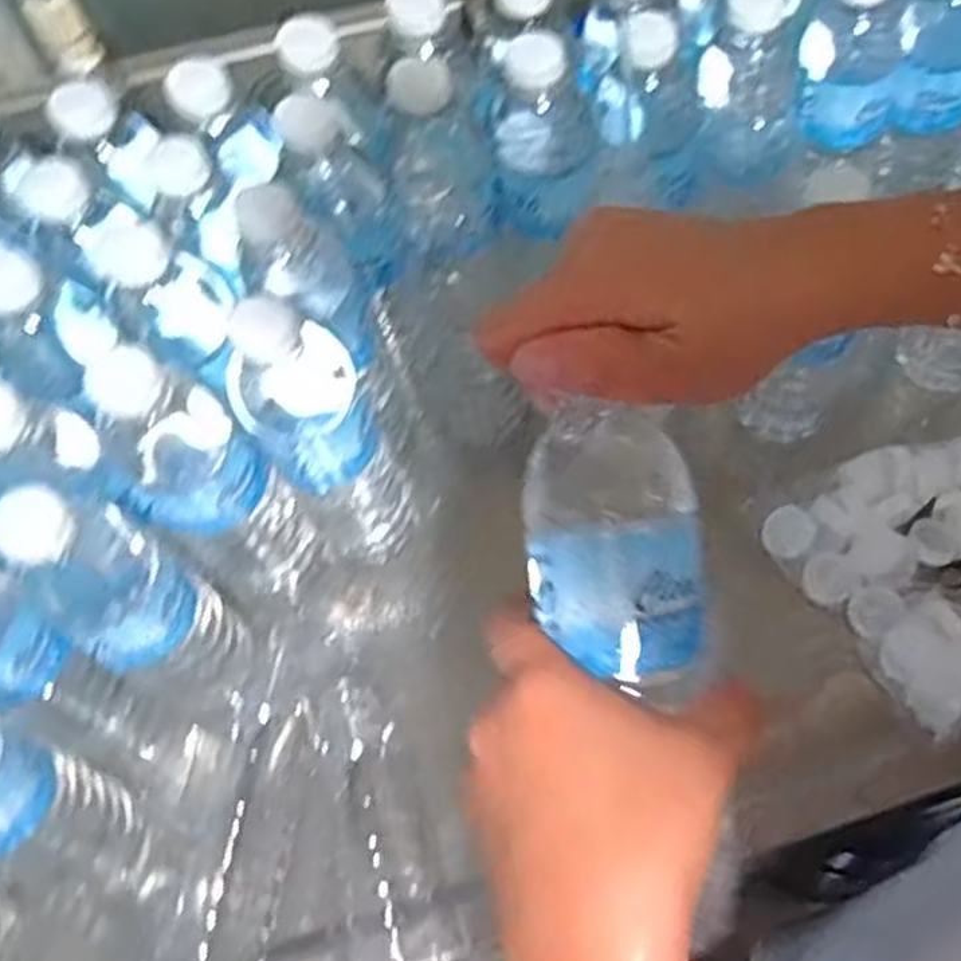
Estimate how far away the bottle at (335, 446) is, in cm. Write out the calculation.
Opposite edges: (233, 306), (409, 539)
Actual size ≈ 16.5 cm
Size in the image = √((409 - 233)² + (539 - 306)²) = 292 px
Focal length ≈ 990 px
Distance = focal length × actual size / size in the image = 990 × 16.5 / 292 = 55.9 cm
